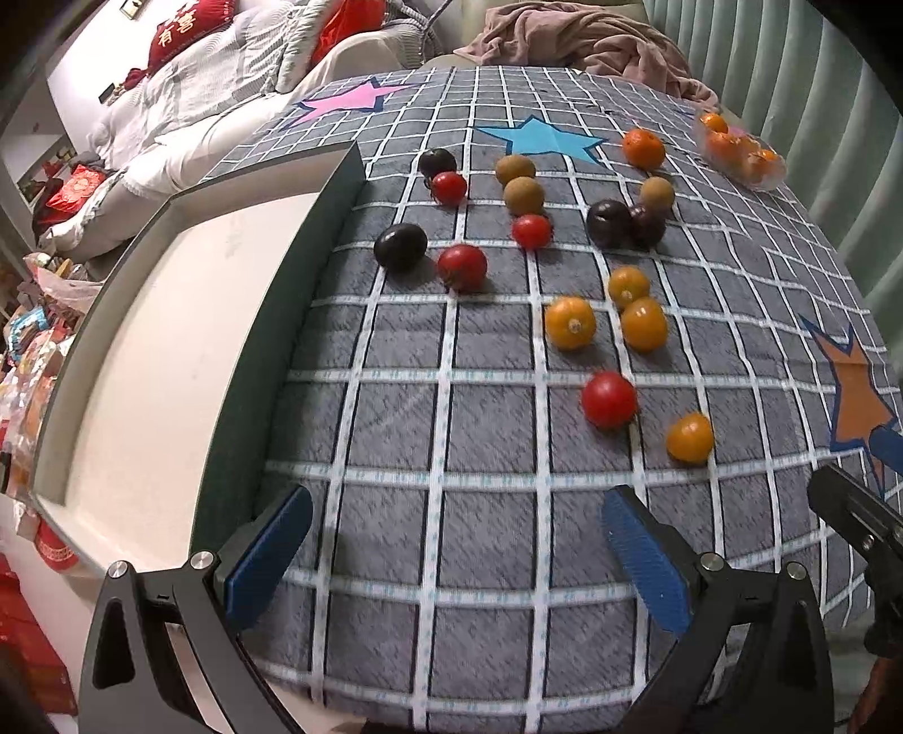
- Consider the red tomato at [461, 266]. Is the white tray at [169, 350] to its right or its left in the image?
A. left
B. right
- A
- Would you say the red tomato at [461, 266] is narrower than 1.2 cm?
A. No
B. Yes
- A
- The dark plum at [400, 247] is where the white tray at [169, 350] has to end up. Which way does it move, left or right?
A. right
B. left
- A
